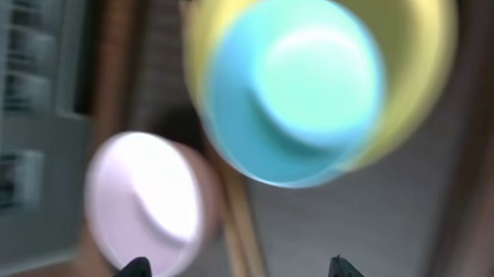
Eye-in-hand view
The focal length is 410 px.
(1) gripper aperture needed for the light blue bowl?
Options: 5.9 centimetres | 48.4 centimetres | 11.9 centimetres | 24.0 centimetres
Solution: 11.9 centimetres
